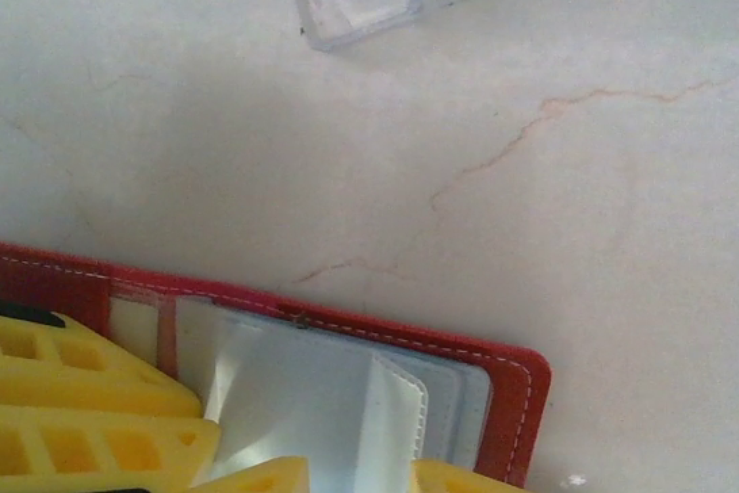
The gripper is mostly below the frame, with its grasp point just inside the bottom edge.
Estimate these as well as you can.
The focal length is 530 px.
1. How far must I push the gripper forward so the fingertips line up with the red leather at x=73, y=286? Report lengths in cm.
4.7
